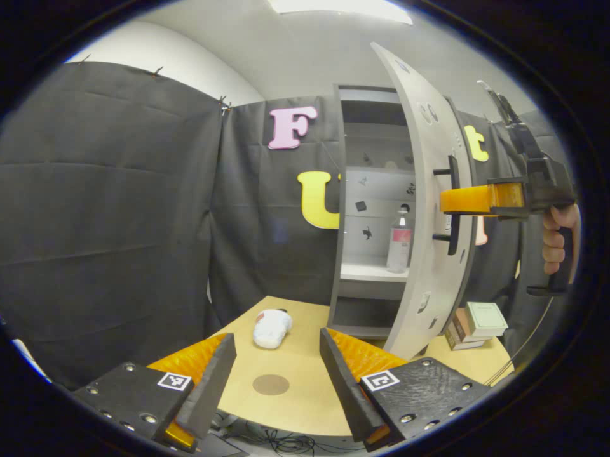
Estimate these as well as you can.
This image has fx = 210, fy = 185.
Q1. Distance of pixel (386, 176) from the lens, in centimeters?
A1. Around 80.1 cm.

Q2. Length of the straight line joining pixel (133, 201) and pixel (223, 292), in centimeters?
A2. Roughly 83.8 cm.

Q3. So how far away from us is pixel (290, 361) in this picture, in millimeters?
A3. Roughly 544 mm.

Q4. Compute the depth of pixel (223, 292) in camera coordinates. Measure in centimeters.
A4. About 116.7 cm from the camera.

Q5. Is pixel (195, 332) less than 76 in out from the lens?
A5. Yes

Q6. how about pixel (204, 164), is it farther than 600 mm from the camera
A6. Yes

